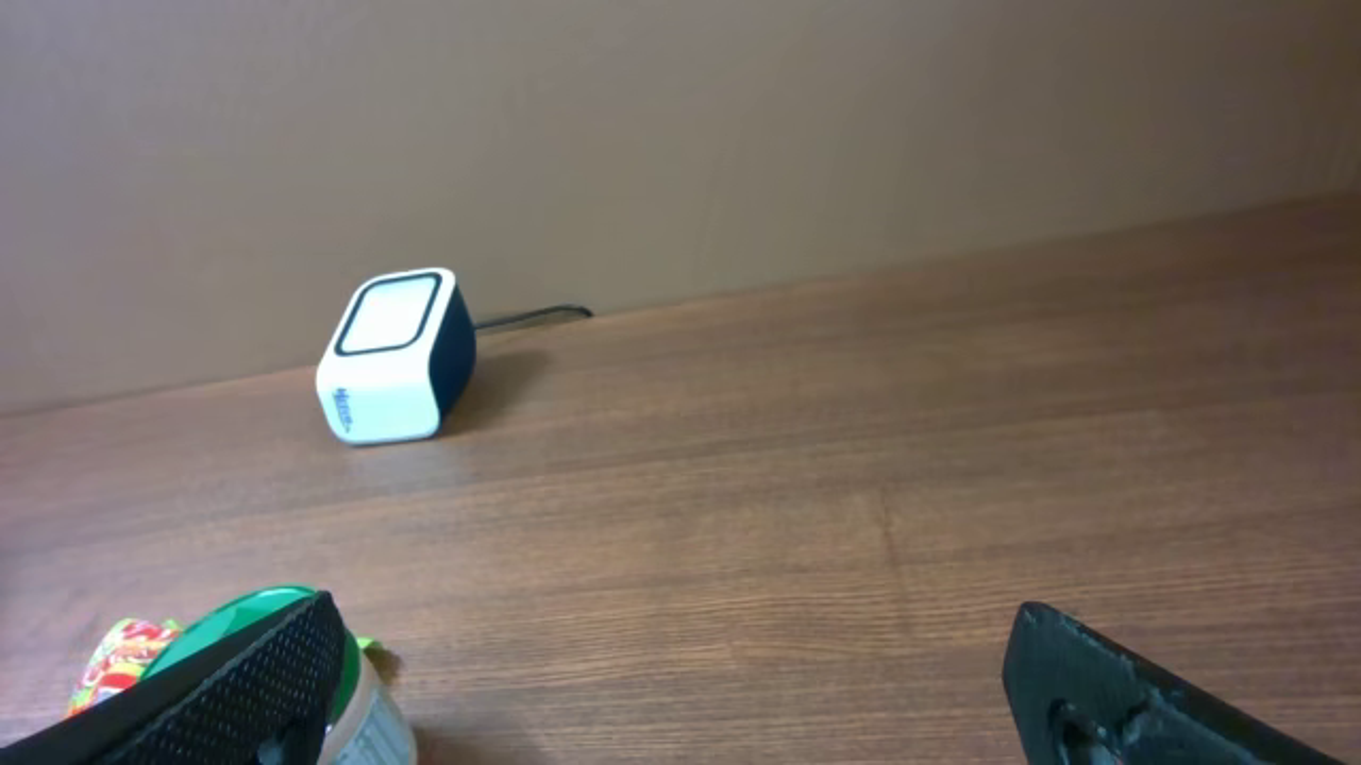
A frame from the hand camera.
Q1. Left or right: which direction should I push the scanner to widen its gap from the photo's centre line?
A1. left

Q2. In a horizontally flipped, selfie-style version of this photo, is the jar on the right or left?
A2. right

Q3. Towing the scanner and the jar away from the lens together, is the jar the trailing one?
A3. yes

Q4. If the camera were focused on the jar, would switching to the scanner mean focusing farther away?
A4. yes

